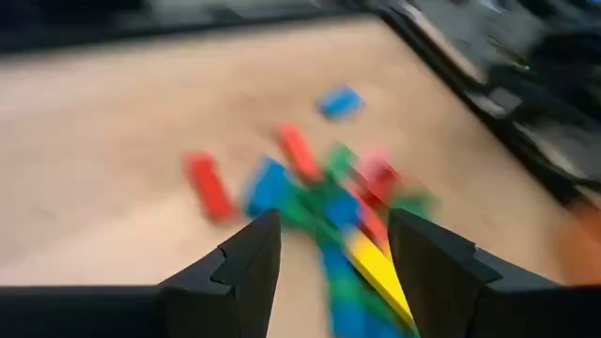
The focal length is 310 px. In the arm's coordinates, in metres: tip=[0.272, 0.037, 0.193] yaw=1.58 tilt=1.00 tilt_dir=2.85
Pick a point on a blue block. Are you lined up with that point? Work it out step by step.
Blue block: pixel (269, 189)
Spot straight below the gripper: (218, 312)
Gap right in the picture ~ 0.030 m
Gap up in the picture ~ 0.116 m
Picture right, in the arm's axes = (cos(yaw), sin(yaw)) = (cos(1.58), sin(1.58)) = (-0.009, 1.000)
Picture up, in the arm's axes = (-sin(yaw), cos(yaw)) = (-1.000, -0.009)
Move = gap right * picture right + gap up * picture up = 0.030 * (-0.009, 1.000) + 0.116 * (-1.000, -0.009) = (-0.116, 0.029) m
Target = tip + move = (0.272, 0.037) + (-0.116, 0.029) = (0.156, 0.066) m
Distance to move = sqrt((-0.116)**2 + 0.029**2) = 0.120 m
Lined up (within 0.02 m)? 0.120 >= 0.02, so no
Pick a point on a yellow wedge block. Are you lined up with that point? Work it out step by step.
Yellow wedge block: pixel (368, 258)
Spot straight below the gripper: (218, 312)
Gap right in the picture ~ 0.139 m
Gap up in the picture ~ 0.054 m
Picture right, in the arm's axes = (cos(yaw), sin(yaw)) = (cos(1.58), sin(1.58)) = (-0.009, 1.000)
Picture up, in the arm's axes = (-sin(yaw), cos(yaw)) = (-1.000, -0.009)
Move = gap right * picture right + gap up * picture up = 0.139 * (-0.009, 1.000) + 0.054 * (-1.000, -0.009) = (-0.055, 0.139) m
Target = tip + move = (0.272, 0.037) + (-0.055, 0.139) = (0.217, 0.176) m
Distance to move = sqrt((-0.055)**2 + 0.139**2) = 0.149 m
Lined up (within 0.02 m)? 0.149 >= 0.02, so no
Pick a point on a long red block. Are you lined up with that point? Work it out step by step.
Long red block: pixel (205, 181)
Spot straight below the gripper: (218, 312)
Gap right in the picture ~ -0.034 m
Gap up in the picture ~ 0.118 m
Picture right, in the arm's axes = (cos(yaw), sin(yaw)) = (cos(1.58), sin(1.58)) = (-0.009, 1.000)
Picture up, in the arm's axes = (-sin(yaw), cos(yaw)) = (-1.000, -0.009)
Move = gap right * picture right + gap up * picture up = -0.034 * (-0.009, 1.000) + 0.118 * (-1.000, -0.009) = (-0.118, -0.035) m
Target = tip + move = (0.272, 0.037) + (-0.118, -0.035) = (0.154, 0.002) m
Distance to move = sqrt((-0.118)**2 + (-0.035)**2) = 0.123 m
Lined up (within 0.02 m)? 0.123 >= 0.02, so no
